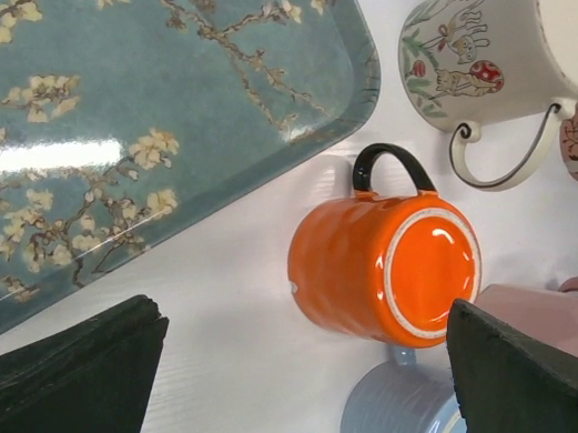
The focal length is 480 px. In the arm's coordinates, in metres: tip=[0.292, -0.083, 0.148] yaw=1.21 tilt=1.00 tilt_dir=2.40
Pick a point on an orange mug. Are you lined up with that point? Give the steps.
Orange mug: at (384, 257)
Where the gripper would land if lowered straight down: (186, 280)
Error right in the picture: about 0.077 m
Error up in the picture: about 0.014 m
Picture right, in the arm's axes = (cos(yaw), sin(yaw)) = (cos(1.21), sin(1.21)) = (0.353, 0.936)
Picture up, in the arm's axes = (-sin(yaw), cos(yaw)) = (-0.936, 0.353)
Move = error right * picture right + error up * picture up = 0.077 * (0.353, 0.936) + 0.014 * (-0.936, 0.353) = (0.014, 0.077) m
Target = tip + move = (0.292, -0.083) + (0.014, 0.077) = (0.306, -0.006) m
Length of the move = sqrt(0.014^2 + 0.077^2) = 0.078 m
Lined up (within 0.02 m)? 0.078 >= 0.02, so no
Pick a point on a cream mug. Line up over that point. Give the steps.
Cream mug: at (515, 46)
Where the gripper would land if lowered straight down: (186, 280)
Error right in the picture: about 0.161 m
Error up in the picture: about 0.134 m
Picture right, in the arm's axes = (cos(yaw), sin(yaw)) = (cos(1.21), sin(1.21)) = (0.353, 0.936)
Picture up, in the arm's axes = (-sin(yaw), cos(yaw)) = (-0.936, 0.353)
Move = error right * picture right + error up * picture up = 0.161 * (0.353, 0.936) + 0.134 * (-0.936, 0.353) = (-0.069, 0.198) m
Target = tip + move = (0.292, -0.083) + (-0.069, 0.198) = (0.223, 0.115) m
Length of the move = sqrt((-0.069)^2 + 0.198^2) = 0.210 m
Lined up before the move (within 0.02 m)? 0.210 >= 0.02, so no
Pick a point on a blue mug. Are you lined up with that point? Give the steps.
Blue mug: at (403, 430)
Where the gripper would land if lowered straight down: (186, 280)
Error right in the picture: about 0.110 m
Error up in the picture: about -0.086 m
Picture right, in the arm's axes = (cos(yaw), sin(yaw)) = (cos(1.21), sin(1.21)) = (0.353, 0.936)
Picture up, in the arm's axes = (-sin(yaw), cos(yaw)) = (-0.936, 0.353)
Move = error right * picture right + error up * picture up = 0.110 * (0.353, 0.936) + (-0.086) * (-0.936, 0.353) = (0.119, 0.073) m
Target = tip + move = (0.292, -0.083) + (0.119, 0.073) = (0.411, -0.010) m
Length of the move = sqrt(0.119^2 + 0.073^2) = 0.140 m
Lined up (within 0.02 m)? 0.140 >= 0.02, so no
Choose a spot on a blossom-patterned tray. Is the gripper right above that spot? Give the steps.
Blossom-patterned tray: at (70, 110)
Where the gripper would land if lowered straight down: (186, 280)
Error right in the picture: about -0.060 m
Error up in the picture: about 0.085 m
Picture right, in the arm's axes = (cos(yaw), sin(yaw)) = (cos(1.21), sin(1.21)) = (0.353, 0.936)
Picture up, in the arm's axes = (-sin(yaw), cos(yaw)) = (-0.936, 0.353)
Move = error right * picture right + error up * picture up = -0.060 * (0.353, 0.936) + 0.085 * (-0.936, 0.353) = (-0.101, -0.026) m
Target = tip + move = (0.292, -0.083) + (-0.101, -0.026) = (0.191, -0.109) m
Length of the move = sqrt((-0.101)^2 + (-0.026)^2) = 0.104 m
Lined up (within 0.02 m)? 0.104 >= 0.02, so no
